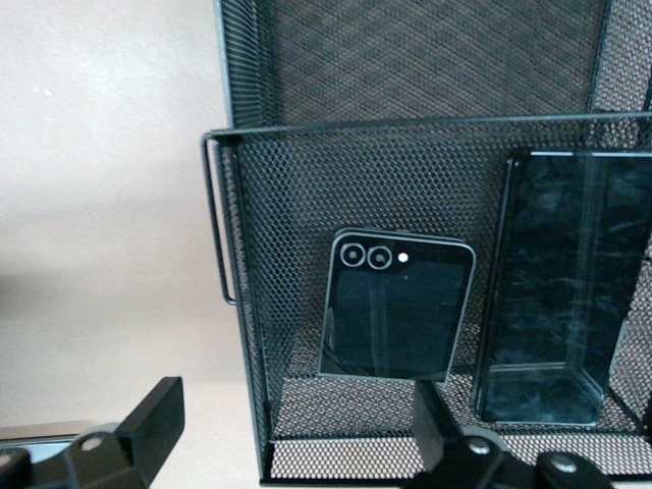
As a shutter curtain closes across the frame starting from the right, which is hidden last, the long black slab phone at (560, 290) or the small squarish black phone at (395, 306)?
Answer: The small squarish black phone.
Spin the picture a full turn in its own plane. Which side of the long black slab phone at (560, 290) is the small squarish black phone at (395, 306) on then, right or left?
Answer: Left.
